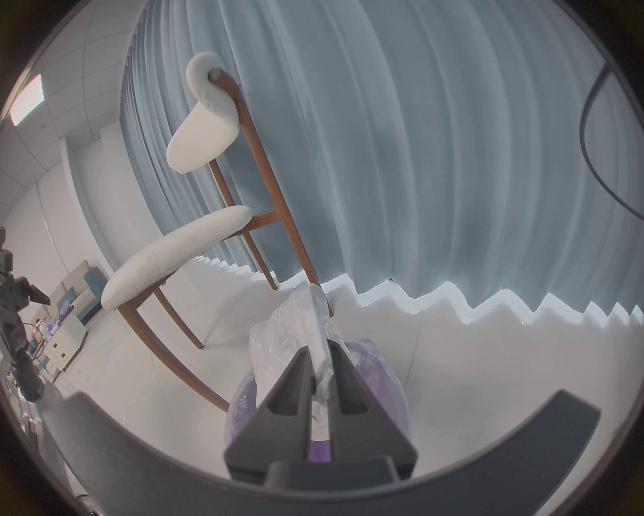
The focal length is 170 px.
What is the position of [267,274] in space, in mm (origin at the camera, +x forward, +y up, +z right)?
(779, -77, -247)

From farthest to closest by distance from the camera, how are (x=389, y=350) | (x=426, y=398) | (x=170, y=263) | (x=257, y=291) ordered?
1. (x=257, y=291)
2. (x=389, y=350)
3. (x=426, y=398)
4. (x=170, y=263)

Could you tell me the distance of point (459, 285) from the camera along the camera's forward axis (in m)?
0.456

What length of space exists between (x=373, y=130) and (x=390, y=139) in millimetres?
72

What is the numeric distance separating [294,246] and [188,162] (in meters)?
0.457

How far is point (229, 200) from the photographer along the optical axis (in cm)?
59.3

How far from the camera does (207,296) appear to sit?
908mm

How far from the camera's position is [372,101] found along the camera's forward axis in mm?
297

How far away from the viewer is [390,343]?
44.6 cm

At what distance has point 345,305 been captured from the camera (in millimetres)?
630

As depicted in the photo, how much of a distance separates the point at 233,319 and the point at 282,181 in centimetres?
60.9

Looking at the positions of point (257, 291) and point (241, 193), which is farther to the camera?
point (257, 291)

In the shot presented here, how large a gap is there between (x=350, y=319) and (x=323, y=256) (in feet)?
0.861

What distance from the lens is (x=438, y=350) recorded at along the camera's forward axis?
1.234 ft

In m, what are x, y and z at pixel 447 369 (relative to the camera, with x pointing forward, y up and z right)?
(0.327, -0.276, 0.314)

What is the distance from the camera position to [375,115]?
1.035 ft

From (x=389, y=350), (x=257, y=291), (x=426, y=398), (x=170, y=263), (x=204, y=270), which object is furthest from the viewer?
(x=204, y=270)

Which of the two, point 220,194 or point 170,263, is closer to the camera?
point 170,263

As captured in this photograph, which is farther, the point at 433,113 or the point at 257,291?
the point at 257,291

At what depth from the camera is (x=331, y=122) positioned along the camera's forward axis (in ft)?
1.165

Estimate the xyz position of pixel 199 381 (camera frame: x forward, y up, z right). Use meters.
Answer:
(0.296, -0.285, -0.283)

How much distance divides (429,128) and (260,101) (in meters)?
0.464

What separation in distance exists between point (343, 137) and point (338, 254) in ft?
1.379
